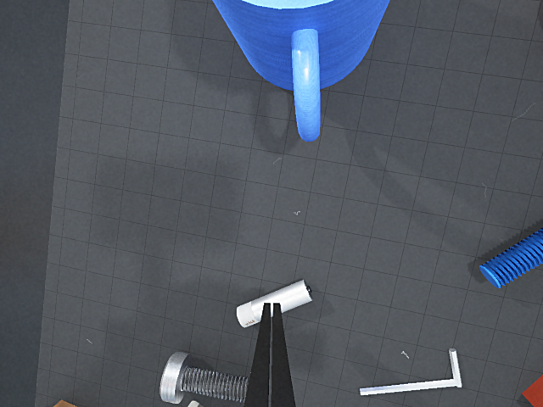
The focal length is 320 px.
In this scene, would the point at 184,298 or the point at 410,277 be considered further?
the point at 184,298

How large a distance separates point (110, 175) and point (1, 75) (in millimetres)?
1313

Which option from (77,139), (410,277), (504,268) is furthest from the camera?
(77,139)

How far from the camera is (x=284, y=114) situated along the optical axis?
0.679 ft

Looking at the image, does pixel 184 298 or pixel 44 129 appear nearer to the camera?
pixel 184 298

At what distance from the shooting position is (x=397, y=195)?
203 millimetres

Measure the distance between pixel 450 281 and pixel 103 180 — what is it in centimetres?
24.5

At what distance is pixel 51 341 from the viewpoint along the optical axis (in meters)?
0.247

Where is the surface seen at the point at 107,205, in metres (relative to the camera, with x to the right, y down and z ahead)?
(-0.118, 0.002, 0.230)

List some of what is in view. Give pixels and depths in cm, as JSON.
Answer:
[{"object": "hex key", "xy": [423, 384], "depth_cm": 20.9}, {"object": "bolt", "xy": [198, 381], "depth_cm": 21.1}, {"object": "mug", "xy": [304, 26], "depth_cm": 11.2}, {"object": "battery", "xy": [282, 295], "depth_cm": 20.6}]

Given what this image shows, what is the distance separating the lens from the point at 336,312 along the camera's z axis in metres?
0.215

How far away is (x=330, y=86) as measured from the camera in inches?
7.93

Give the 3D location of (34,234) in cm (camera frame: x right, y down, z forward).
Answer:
(-87.6, 11.4, 118.0)

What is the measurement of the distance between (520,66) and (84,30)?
0.913ft

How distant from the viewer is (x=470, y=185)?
19.6 cm

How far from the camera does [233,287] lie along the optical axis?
22.3 centimetres

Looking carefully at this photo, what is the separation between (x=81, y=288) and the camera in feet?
0.785

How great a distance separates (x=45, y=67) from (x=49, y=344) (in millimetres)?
1205
